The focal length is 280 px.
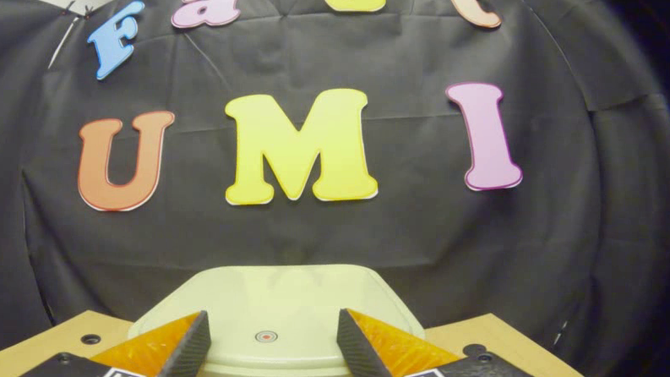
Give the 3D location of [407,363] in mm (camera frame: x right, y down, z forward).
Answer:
(35, 79, 85)

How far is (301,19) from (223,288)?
0.763m

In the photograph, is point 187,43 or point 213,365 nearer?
point 213,365

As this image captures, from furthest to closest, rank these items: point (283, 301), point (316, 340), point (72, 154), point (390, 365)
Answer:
point (72, 154) → point (283, 301) → point (316, 340) → point (390, 365)

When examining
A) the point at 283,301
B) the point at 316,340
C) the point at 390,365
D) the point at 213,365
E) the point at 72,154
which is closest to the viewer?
the point at 390,365

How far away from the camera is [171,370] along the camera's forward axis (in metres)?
0.065

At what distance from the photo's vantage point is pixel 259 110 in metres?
0.605

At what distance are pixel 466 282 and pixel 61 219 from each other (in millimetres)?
1104

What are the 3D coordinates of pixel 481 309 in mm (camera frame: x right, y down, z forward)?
(414, 348, 572)

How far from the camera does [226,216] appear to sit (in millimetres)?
573

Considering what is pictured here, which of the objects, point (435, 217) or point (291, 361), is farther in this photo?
point (435, 217)

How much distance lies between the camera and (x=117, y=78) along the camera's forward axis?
54.8 cm

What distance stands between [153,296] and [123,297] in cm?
10.7

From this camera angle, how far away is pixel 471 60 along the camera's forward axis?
0.588 metres

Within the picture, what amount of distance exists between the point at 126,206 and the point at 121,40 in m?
0.649

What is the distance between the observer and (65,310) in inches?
16.81

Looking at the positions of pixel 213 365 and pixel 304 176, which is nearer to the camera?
pixel 213 365

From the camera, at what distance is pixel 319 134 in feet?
1.989

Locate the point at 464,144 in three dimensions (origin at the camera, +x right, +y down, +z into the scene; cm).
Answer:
(31.0, -11.8, 57.6)

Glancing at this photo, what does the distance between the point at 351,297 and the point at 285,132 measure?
0.481 m

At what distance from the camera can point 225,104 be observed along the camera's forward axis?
0.602 meters

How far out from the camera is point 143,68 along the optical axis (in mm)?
567

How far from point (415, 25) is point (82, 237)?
3.772ft
